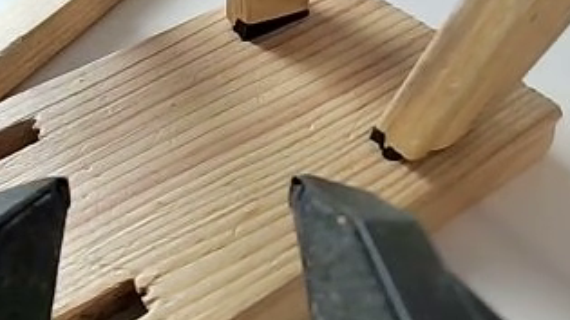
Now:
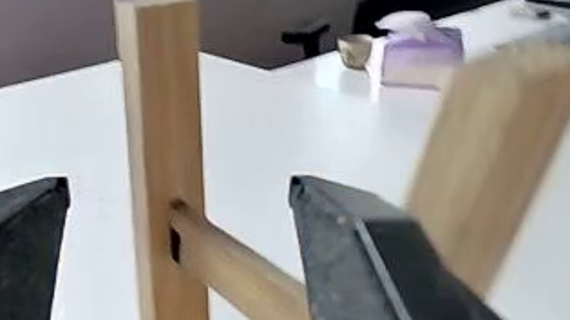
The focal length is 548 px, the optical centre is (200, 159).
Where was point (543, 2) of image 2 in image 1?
out of view
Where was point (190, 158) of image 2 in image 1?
out of view
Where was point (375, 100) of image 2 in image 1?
out of view
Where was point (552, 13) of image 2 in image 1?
out of view
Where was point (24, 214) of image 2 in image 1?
on the gripper
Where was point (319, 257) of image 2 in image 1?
on the gripper
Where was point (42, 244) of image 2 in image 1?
on the gripper
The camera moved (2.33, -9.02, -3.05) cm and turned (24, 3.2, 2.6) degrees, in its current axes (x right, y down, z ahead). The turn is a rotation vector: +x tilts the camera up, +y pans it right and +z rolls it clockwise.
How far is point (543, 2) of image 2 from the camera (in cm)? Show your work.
In image 1: out of view, so can't triangulate
Depth ≈ 104.4 cm
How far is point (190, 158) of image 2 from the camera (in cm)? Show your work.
In image 1: out of view, so can't triangulate
Depth ≈ 25.0 cm
